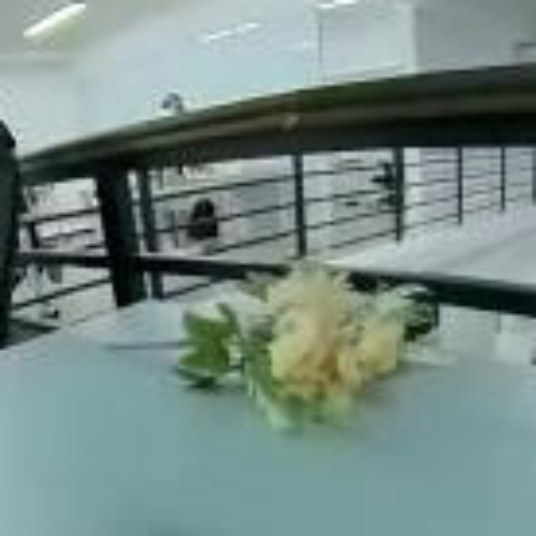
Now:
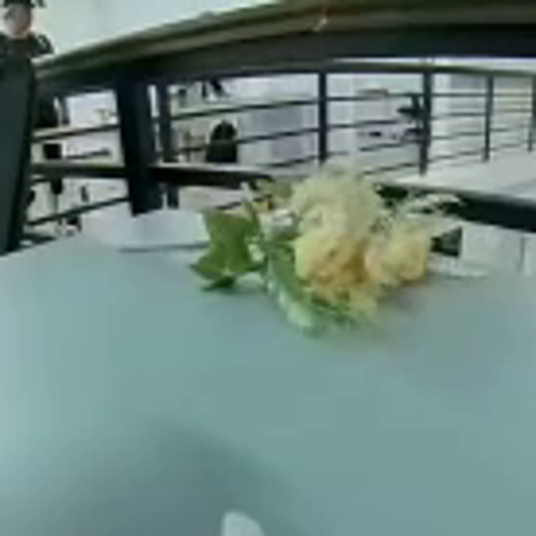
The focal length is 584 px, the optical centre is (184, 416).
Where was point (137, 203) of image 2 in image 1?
[121, 292]
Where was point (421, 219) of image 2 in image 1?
[392, 311]
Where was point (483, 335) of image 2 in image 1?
[456, 426]
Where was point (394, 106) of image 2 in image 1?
[368, 177]
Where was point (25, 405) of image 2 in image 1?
[17, 512]
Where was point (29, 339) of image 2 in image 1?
[18, 441]
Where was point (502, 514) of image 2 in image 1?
out of view
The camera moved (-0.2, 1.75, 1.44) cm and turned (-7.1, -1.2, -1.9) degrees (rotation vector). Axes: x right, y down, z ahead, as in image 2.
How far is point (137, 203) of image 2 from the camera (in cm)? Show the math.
In image 1: (121, 292)
Lens distortion: too large to triangulate
Depth ≈ 102.4 cm
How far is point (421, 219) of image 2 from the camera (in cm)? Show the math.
In image 1: (392, 311)
Lens distortion: too large to triangulate
Depth ≈ 44.8 cm
